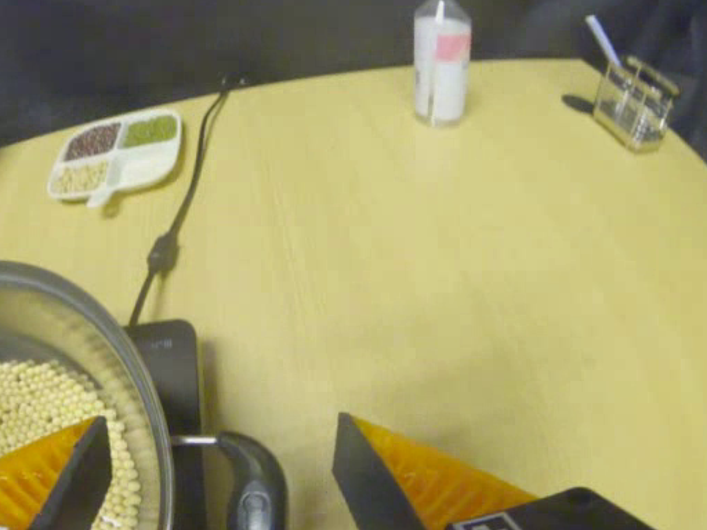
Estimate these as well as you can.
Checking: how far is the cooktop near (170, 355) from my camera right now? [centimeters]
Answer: I'd estimate 22.6 cm.
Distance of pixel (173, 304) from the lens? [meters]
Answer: That's 0.319 m.
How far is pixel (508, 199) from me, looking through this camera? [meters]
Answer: Maybe 0.407 m.
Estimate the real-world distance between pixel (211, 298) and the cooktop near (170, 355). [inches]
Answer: About 4.1 in apart.
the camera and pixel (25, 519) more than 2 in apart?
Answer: Yes
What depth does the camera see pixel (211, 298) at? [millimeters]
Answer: 325 mm from the camera.
